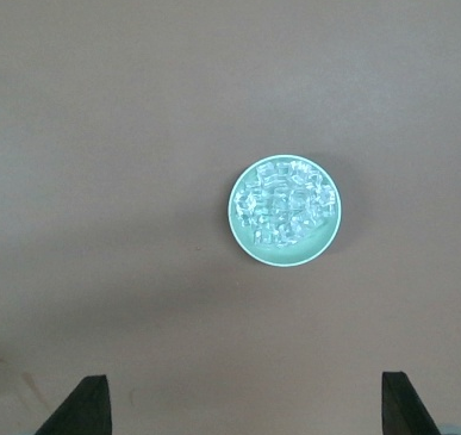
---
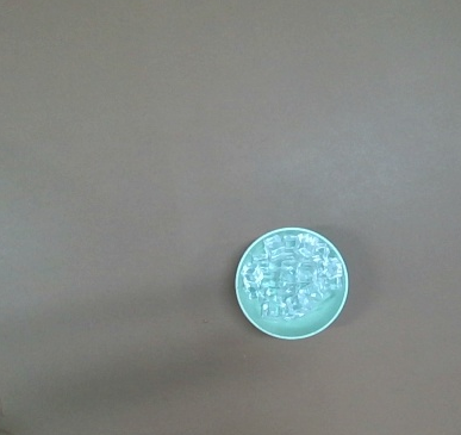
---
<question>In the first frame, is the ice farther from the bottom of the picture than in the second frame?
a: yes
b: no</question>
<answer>a</answer>
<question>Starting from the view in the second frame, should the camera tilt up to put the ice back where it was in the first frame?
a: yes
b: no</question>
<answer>b</answer>
